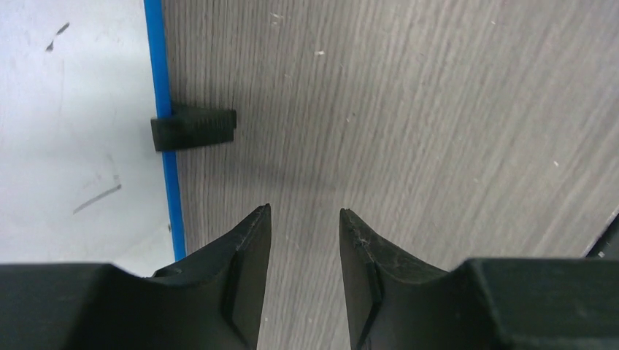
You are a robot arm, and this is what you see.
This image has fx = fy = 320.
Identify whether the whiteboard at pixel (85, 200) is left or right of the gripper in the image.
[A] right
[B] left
[B]
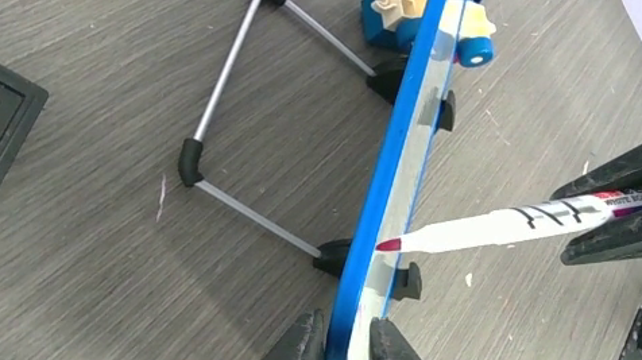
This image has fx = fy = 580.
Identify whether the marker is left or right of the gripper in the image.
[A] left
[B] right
[B]
